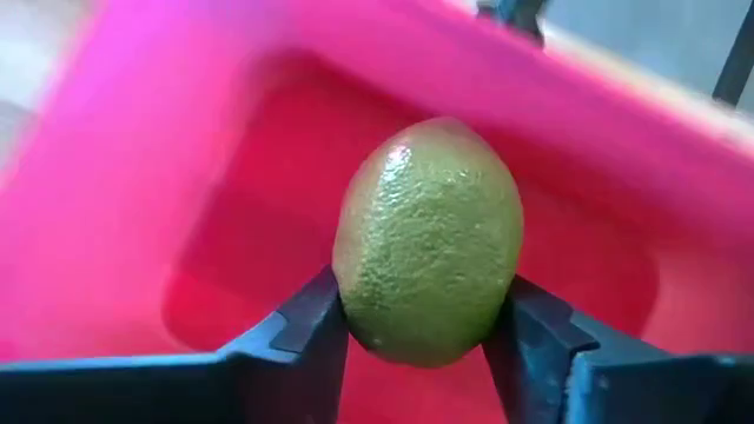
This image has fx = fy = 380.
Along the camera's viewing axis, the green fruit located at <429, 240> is eight centimetres out.
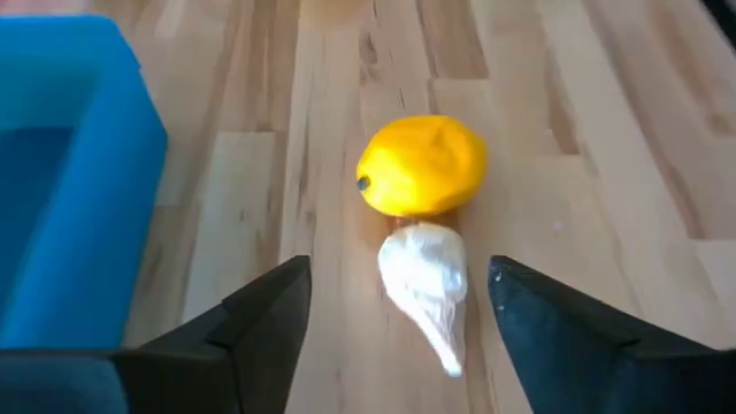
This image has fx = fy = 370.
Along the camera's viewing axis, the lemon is sixteen centimetres out.
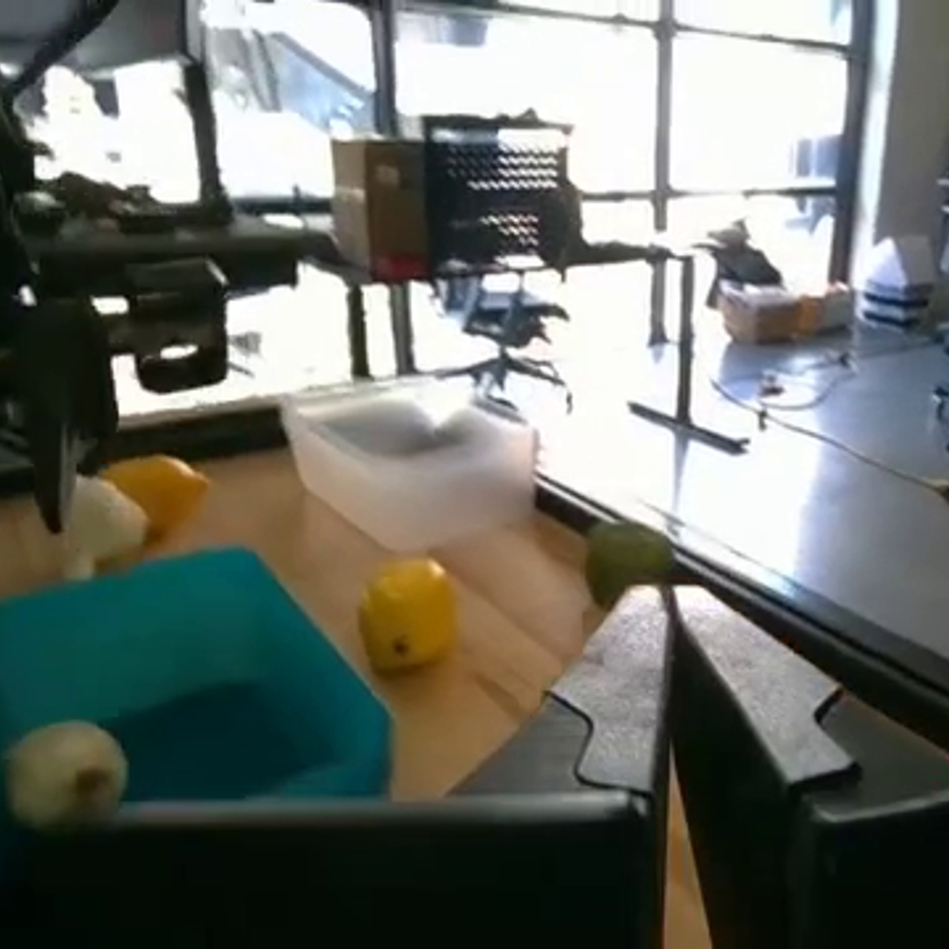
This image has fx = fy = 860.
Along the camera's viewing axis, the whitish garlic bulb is thirty centimetres out.
